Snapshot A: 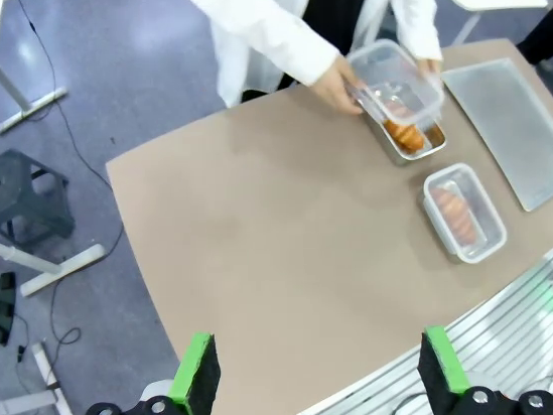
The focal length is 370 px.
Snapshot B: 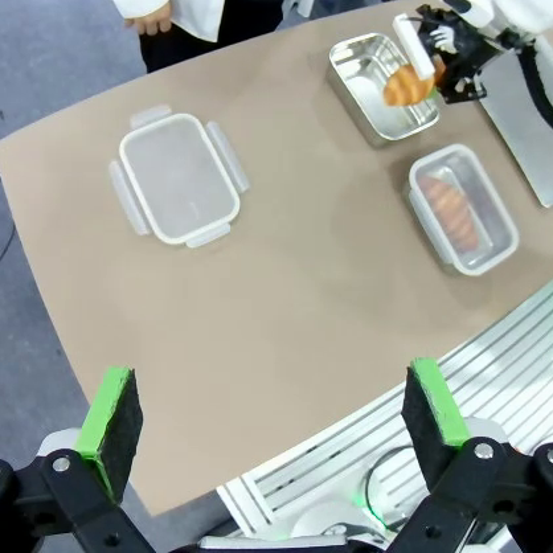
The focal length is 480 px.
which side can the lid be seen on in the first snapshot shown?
Right.
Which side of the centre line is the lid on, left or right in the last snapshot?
Left.
